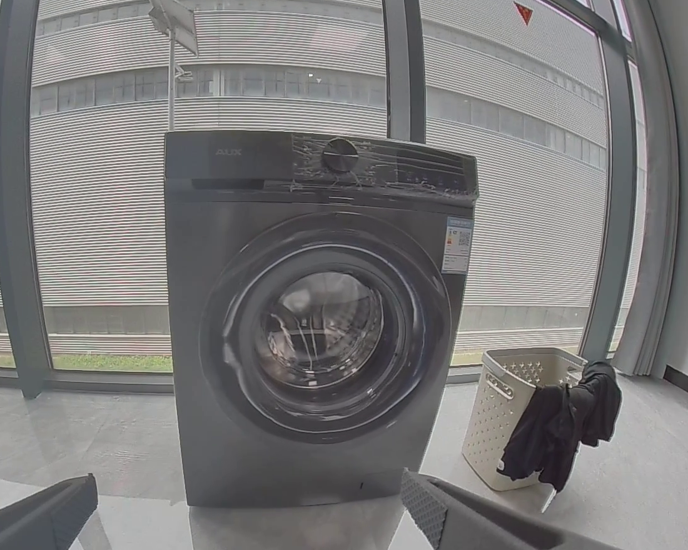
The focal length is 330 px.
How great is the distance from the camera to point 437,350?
2.289 ft

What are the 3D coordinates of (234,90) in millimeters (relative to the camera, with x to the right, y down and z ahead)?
(-354, -683, 1066)

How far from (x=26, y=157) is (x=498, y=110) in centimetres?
196.5

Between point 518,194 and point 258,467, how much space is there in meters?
1.566

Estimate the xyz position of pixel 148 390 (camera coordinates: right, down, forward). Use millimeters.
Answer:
(-759, 459, 1073)

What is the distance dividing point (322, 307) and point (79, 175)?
3.478ft

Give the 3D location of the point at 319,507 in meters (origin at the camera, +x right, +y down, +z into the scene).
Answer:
(-0.029, 0.580, 0.703)

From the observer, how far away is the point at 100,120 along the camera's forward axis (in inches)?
36.28

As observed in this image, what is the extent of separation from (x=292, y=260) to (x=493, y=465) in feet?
2.663

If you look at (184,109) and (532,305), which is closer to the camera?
(184,109)

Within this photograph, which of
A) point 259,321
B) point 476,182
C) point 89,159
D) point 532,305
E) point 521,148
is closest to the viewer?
point 259,321

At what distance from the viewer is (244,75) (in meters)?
1.068

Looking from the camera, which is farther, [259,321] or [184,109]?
[184,109]

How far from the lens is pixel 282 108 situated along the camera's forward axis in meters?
1.132

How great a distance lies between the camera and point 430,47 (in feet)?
4.095

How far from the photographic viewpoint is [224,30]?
1.013 m

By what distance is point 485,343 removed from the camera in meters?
1.630

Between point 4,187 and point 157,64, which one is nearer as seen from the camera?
point 4,187

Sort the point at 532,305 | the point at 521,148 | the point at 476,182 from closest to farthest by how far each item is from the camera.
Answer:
the point at 476,182, the point at 521,148, the point at 532,305

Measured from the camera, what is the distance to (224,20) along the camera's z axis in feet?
3.298

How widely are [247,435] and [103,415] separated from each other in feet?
2.348

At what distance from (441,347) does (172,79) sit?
3.928 ft

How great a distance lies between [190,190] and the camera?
0.486m
